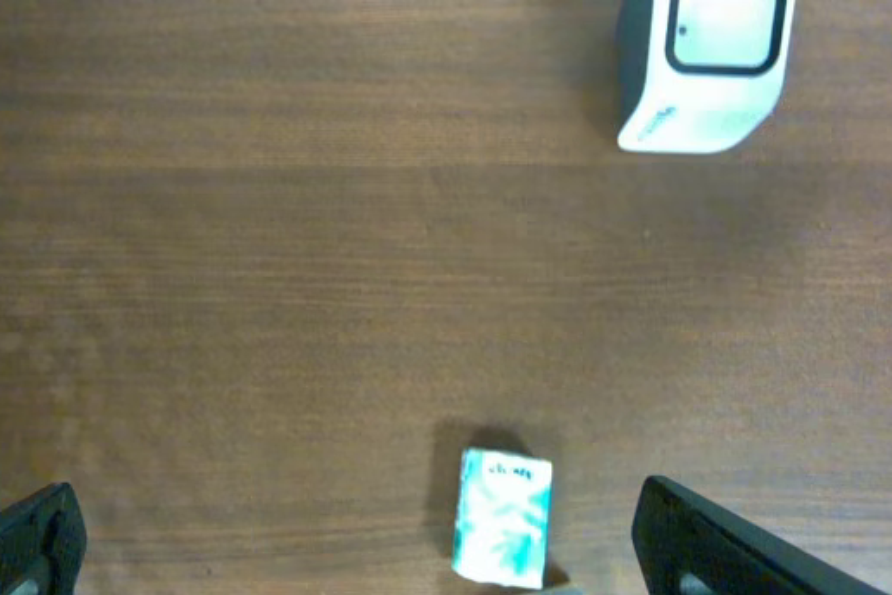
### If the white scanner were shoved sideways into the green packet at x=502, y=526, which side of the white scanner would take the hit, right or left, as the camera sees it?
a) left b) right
a

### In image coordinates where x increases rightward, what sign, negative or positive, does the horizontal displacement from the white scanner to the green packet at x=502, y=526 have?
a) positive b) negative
b

